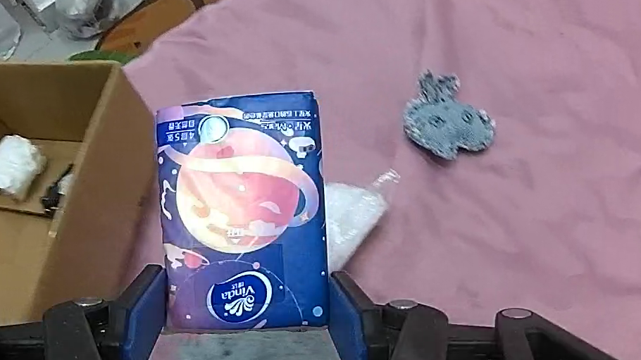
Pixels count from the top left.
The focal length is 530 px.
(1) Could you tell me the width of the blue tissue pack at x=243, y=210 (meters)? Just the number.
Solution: 0.043
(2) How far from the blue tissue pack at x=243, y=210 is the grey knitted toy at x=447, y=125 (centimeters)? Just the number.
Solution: 22.9
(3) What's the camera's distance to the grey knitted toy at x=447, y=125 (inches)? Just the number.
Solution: 12.6
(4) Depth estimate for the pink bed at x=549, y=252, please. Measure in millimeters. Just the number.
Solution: 268
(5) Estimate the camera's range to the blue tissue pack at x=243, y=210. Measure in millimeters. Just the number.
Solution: 134
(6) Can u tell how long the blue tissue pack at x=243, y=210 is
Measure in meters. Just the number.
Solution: 0.062
